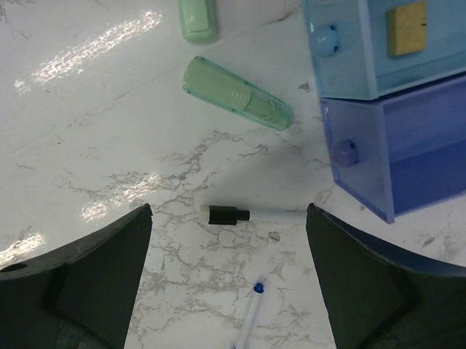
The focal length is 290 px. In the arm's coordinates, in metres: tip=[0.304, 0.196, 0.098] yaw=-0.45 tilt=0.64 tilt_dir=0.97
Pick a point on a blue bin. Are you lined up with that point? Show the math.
Blue bin: pixel (397, 145)
Going straight down, the gripper lands at: (217, 176)
Error right in the picture ≈ 0.150 m
Error up in the picture ≈ 0.023 m
Picture right, in the arm's axes = (cos(yaw), sin(yaw)) = (cos(-0.45), sin(-0.45)) = (0.900, -0.435)
Picture up, in the arm's axes = (-sin(yaw), cos(yaw)) = (0.435, 0.900)
Move = error right × picture right + error up × picture up = 0.150 × (0.900, -0.435) + 0.023 × (0.435, 0.900) = (0.145, -0.045) m
New position = tip + move = (0.304, 0.196) + (0.145, -0.045) = (0.449, 0.151) m
Length of the move = √(0.145² + (-0.045)²) = 0.152 m
Lined up (within 0.02 m)? 0.152 ≥ 0.02, so no
